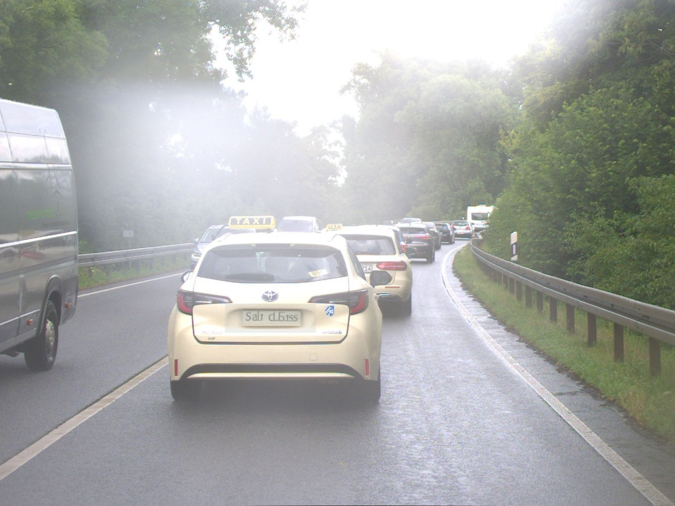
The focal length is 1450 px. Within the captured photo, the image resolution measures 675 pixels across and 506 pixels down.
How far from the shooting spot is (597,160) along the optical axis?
3016 centimetres

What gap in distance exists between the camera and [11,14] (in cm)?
3533

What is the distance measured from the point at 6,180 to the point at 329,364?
12.0ft

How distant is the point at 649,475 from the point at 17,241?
6695 mm

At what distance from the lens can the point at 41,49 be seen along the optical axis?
36010 mm

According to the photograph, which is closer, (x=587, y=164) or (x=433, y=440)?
(x=433, y=440)

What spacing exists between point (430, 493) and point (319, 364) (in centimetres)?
298

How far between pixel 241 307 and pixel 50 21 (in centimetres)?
2680

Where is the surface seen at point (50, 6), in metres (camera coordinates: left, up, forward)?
(7.21, 6.16, 36.45)

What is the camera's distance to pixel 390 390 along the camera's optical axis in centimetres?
1130

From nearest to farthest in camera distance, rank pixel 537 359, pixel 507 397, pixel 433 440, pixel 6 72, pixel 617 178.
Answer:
1. pixel 433 440
2. pixel 507 397
3. pixel 537 359
4. pixel 617 178
5. pixel 6 72

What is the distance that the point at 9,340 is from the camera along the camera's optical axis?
12762 millimetres

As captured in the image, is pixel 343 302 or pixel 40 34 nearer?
pixel 343 302

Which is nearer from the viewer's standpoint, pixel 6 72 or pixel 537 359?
pixel 537 359

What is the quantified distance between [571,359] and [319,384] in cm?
519

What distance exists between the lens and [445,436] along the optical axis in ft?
34.3

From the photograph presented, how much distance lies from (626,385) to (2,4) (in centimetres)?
2577

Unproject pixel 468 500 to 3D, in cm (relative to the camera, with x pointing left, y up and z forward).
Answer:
(-72, -135, 794)

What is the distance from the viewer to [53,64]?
39477 mm

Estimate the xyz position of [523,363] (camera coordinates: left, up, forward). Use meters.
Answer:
(-2.03, -1.20, 15.79)

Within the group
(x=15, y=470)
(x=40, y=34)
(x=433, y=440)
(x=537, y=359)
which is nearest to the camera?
(x=15, y=470)

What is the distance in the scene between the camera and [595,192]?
28679 millimetres

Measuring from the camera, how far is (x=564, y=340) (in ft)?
56.7
